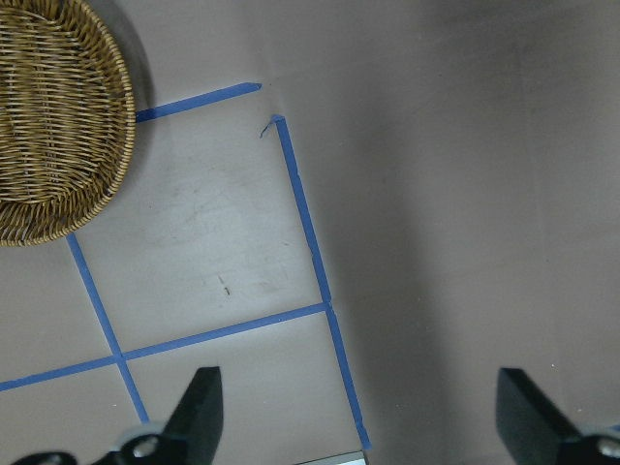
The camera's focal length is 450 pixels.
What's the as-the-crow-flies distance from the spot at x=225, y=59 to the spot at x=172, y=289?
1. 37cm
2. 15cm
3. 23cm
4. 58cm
3
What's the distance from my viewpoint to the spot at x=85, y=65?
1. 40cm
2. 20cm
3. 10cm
1
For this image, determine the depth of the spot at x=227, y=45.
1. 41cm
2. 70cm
1
